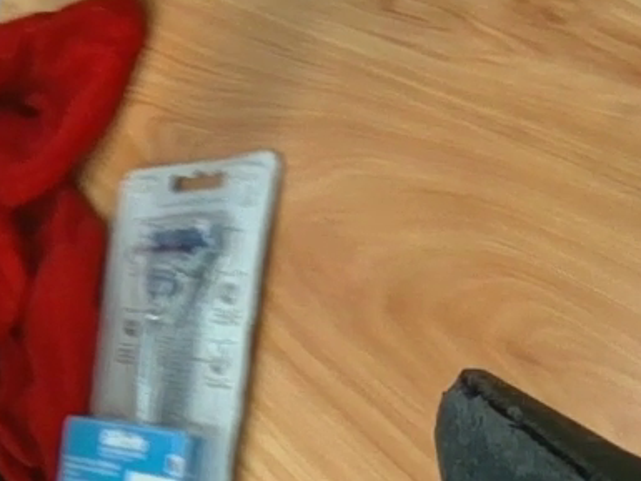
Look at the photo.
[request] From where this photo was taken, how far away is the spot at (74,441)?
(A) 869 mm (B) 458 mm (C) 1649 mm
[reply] B
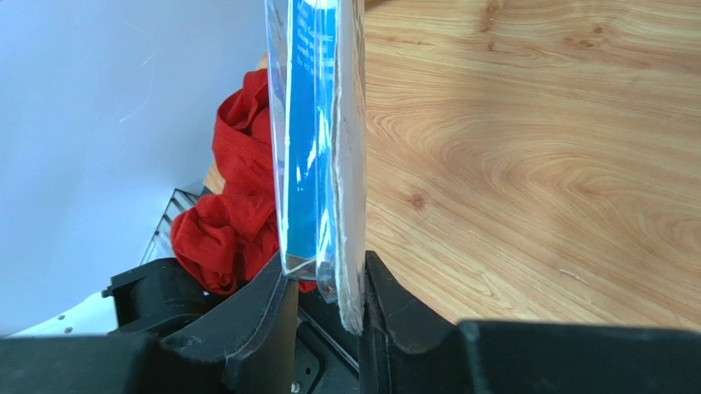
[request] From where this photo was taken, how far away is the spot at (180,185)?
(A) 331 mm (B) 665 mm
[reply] B
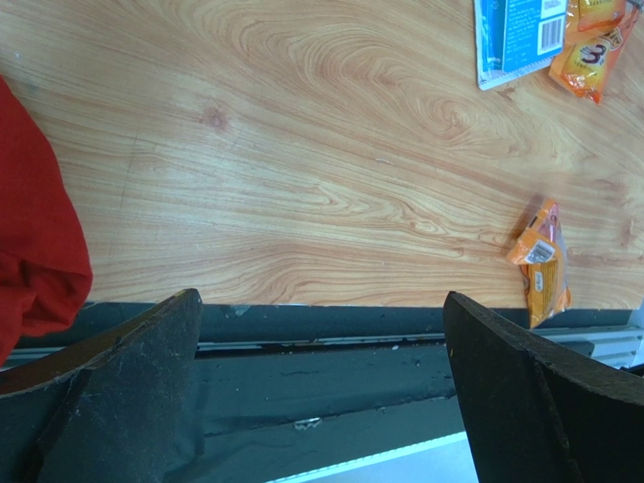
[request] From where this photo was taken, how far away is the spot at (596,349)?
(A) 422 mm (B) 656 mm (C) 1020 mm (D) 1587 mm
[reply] B
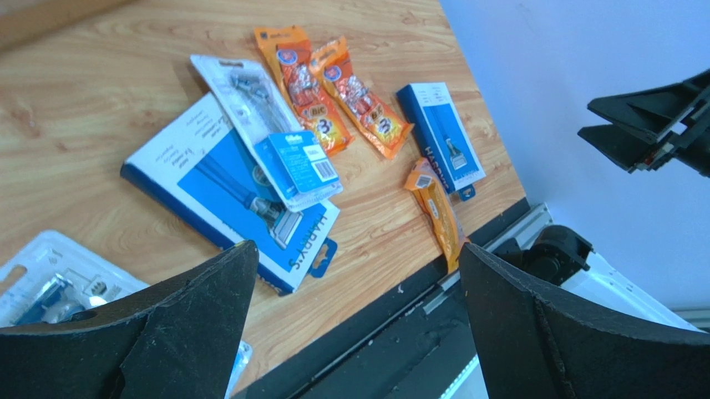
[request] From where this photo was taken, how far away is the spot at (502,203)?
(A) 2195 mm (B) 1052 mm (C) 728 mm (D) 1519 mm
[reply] C
